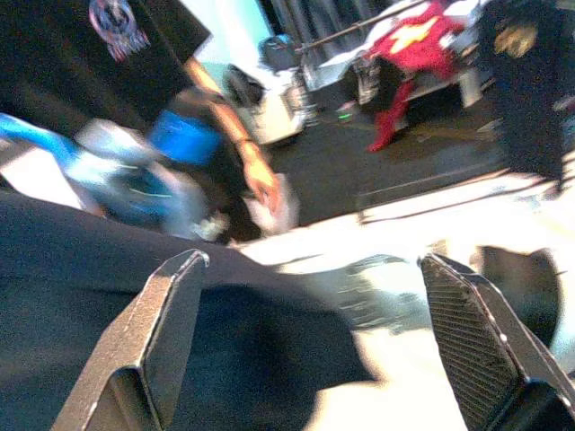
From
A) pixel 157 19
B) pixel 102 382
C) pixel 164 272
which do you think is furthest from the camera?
pixel 157 19

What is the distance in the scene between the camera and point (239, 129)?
95.3 cm

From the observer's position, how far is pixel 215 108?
0.887m

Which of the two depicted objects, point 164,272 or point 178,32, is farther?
point 178,32

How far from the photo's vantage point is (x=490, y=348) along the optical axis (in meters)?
0.074

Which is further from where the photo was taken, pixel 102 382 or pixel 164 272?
pixel 164 272

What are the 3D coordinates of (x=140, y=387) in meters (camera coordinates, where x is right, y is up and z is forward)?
(-0.027, -0.032, 0.067)

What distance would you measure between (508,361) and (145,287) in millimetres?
76

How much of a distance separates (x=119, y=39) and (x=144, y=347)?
88.0cm

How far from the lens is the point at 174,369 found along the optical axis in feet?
0.272

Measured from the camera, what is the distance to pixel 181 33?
32.84 inches

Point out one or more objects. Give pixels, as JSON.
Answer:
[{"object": "dark cloth", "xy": [81, 305]}]

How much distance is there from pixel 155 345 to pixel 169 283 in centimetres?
1.6

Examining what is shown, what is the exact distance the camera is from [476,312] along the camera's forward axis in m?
0.079

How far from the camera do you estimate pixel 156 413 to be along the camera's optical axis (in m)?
0.074

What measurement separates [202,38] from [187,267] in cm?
90.2

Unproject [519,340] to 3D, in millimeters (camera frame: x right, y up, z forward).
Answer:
(46, -25, 70)

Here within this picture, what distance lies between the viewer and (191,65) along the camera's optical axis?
2.820ft
